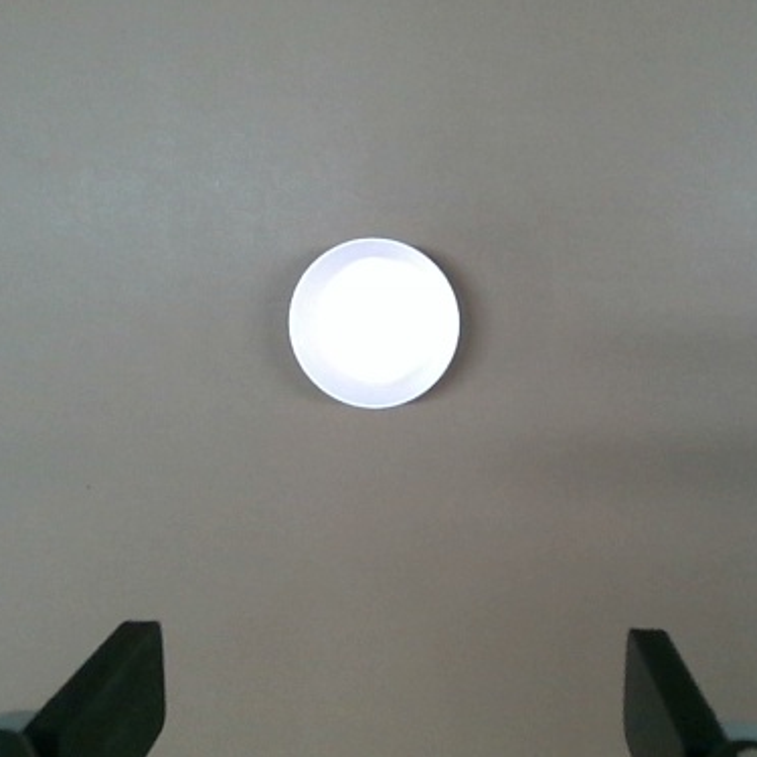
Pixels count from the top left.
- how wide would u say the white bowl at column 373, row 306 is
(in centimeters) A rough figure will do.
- The estimated width of the white bowl at column 373, row 306 is 12 centimeters.
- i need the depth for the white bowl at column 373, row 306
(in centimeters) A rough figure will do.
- Relative to the camera, the white bowl at column 373, row 306 sits at a depth of 59 centimeters.
